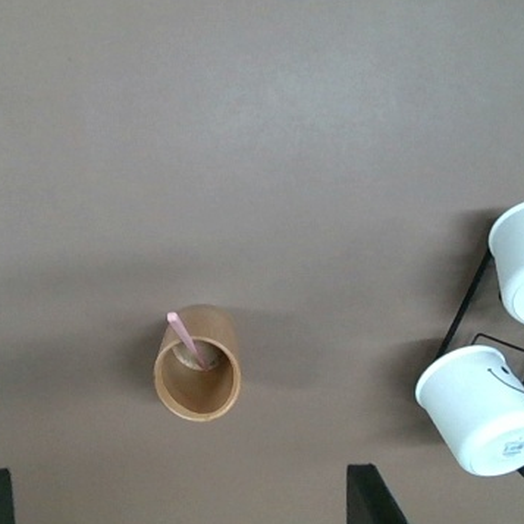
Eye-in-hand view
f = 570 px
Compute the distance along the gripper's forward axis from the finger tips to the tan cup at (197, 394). 0.385 meters
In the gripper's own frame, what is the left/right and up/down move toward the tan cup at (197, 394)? left 0.007 meters; down 0.109 meters
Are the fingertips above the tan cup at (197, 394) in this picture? no
